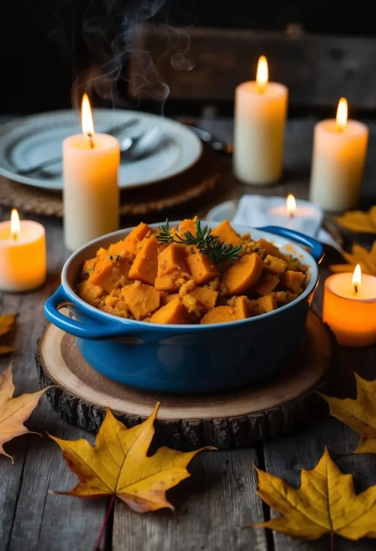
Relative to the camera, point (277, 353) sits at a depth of 103.8 centimetres.
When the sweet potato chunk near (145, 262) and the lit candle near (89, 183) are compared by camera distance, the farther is the lit candle.
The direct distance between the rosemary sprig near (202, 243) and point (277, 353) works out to 11.9 centimetres.
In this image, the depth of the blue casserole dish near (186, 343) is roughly 99.6 centimetres.
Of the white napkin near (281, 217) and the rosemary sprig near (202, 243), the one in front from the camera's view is the rosemary sprig.
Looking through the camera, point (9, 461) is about 100.4 centimetres away.
